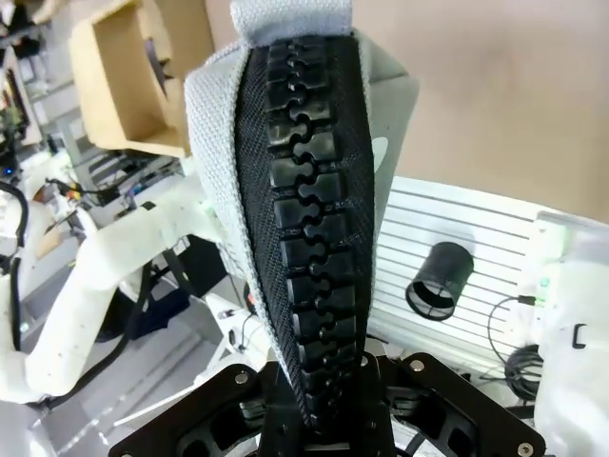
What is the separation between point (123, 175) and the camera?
2040mm

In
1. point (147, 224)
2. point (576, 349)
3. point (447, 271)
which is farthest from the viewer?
point (147, 224)

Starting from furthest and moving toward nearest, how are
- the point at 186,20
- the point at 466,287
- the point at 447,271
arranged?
the point at 466,287 > the point at 447,271 > the point at 186,20

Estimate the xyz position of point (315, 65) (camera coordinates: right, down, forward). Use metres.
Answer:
(0.002, -0.035, 0.066)

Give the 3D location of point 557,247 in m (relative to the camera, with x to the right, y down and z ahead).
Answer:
(0.349, 0.015, 0.391)

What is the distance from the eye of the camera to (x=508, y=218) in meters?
0.432

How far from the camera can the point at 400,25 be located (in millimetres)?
254

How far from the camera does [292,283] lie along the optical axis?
0.230 feet

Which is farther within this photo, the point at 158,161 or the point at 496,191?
the point at 158,161

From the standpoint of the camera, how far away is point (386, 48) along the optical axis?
275 mm

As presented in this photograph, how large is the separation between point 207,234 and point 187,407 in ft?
2.386

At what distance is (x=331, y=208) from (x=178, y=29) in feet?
1.301

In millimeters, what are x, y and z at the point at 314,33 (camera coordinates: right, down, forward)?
(2, -47, 71)

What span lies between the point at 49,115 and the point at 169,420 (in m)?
2.874

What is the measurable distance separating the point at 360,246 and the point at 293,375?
0.036m

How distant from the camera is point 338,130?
0.065 m

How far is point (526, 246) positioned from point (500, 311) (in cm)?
14.9

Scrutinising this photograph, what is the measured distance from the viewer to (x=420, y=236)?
0.561 metres

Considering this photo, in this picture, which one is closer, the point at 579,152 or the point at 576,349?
the point at 579,152

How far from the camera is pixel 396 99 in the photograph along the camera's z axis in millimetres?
103

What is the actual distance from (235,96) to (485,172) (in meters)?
0.283

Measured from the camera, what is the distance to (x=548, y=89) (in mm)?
207

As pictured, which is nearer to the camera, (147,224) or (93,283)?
(93,283)
